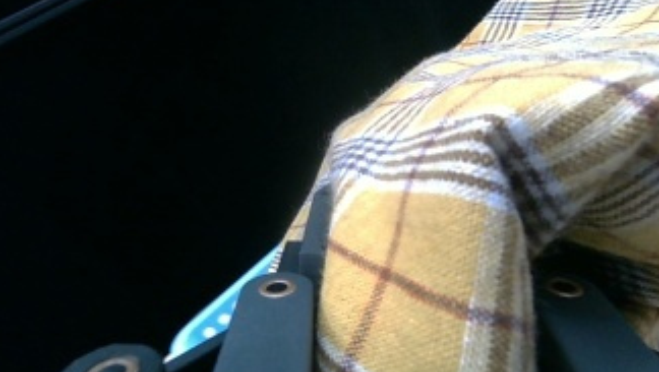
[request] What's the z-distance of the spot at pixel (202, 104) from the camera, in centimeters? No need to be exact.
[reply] around 110cm
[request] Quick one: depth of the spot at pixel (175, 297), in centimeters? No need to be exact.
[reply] around 120cm
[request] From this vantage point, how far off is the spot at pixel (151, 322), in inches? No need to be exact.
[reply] around 47in
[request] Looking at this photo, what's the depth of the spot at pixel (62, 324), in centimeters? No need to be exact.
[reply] around 107cm
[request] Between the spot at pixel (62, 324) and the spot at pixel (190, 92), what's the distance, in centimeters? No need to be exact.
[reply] around 63cm
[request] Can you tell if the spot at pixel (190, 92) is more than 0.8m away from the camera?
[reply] yes
